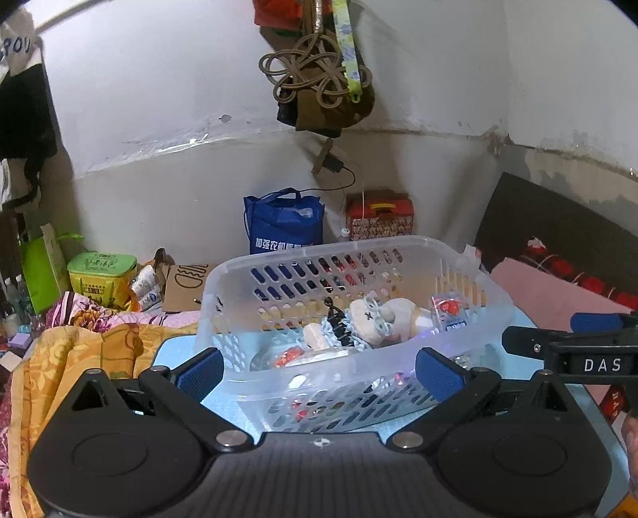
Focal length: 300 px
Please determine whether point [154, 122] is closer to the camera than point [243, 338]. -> No.
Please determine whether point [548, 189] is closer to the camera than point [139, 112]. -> No.
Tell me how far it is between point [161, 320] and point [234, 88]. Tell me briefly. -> They're about 31.3 in apart.
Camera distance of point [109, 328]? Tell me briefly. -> Estimated at 30.3 in.
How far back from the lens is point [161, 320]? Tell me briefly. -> Looks like 33.6 in.
